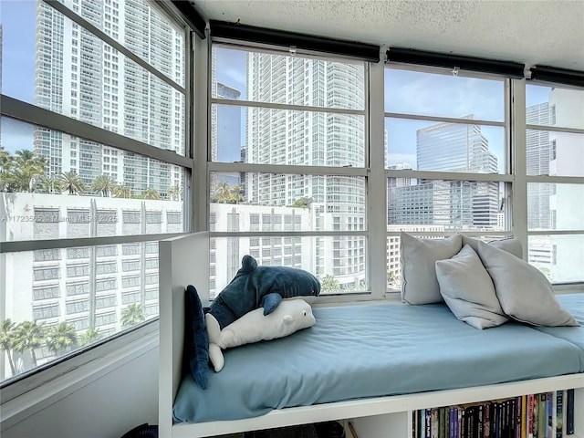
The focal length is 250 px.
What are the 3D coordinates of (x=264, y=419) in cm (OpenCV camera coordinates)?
(-9, 68, 83)

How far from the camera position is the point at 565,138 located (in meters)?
2.14

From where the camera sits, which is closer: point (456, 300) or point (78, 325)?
point (78, 325)

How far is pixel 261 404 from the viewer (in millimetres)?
828

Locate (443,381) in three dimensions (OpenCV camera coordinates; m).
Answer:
(0.59, 0.63, 0.96)

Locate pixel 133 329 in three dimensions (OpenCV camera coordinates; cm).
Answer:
(-72, 51, 113)

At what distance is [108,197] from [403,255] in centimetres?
168

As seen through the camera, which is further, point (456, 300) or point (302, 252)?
point (302, 252)

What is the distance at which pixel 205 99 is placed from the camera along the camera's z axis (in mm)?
1601

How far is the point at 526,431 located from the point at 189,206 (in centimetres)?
201

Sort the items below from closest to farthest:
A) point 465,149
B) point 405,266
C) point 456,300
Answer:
point 456,300, point 405,266, point 465,149

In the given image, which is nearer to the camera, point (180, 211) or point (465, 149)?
point (180, 211)

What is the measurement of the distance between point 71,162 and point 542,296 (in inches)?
87.9

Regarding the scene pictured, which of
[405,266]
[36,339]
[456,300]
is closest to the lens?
[36,339]

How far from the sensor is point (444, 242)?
1.65 meters

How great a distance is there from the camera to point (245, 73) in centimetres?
169

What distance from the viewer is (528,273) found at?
4.45 feet

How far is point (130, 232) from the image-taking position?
112 centimetres

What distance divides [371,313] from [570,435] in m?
0.98

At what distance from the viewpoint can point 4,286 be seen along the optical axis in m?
0.71

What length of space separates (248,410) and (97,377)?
581 mm

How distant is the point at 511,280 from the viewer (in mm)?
1326

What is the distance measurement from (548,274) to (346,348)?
86.6 inches
